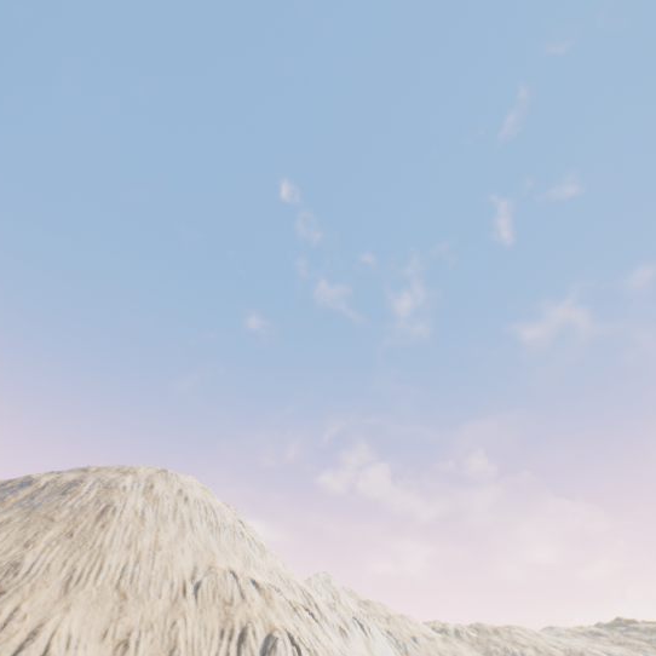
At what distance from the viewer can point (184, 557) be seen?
2388 inches

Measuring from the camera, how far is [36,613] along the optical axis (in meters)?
40.3

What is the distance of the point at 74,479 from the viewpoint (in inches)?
3007

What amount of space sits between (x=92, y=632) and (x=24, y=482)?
49.3 meters

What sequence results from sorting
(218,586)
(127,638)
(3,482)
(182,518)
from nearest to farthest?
(127,638), (218,586), (182,518), (3,482)

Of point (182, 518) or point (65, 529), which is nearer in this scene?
point (65, 529)

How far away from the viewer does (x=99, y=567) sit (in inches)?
1983

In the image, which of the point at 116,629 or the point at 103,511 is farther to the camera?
the point at 103,511

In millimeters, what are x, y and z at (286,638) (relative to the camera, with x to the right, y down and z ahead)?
(-5048, 37932, 44890)

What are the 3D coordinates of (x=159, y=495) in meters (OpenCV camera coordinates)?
(-33.29, 33.64, 75.06)

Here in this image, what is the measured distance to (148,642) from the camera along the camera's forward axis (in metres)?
40.9

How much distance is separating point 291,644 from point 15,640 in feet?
92.3

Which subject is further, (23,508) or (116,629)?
(23,508)

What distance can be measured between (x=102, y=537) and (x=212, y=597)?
19164 millimetres

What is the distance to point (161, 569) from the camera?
54672 mm

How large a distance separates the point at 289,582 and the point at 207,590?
2508 cm

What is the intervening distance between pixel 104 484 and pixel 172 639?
4055 centimetres

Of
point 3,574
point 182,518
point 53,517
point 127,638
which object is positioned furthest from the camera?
point 182,518

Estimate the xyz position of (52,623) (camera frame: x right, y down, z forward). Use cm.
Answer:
(-2882, 3127, 3920)

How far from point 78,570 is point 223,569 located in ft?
66.5

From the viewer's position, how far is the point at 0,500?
67.2m

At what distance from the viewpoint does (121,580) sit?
49.3 m

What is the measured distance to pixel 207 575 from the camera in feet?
186
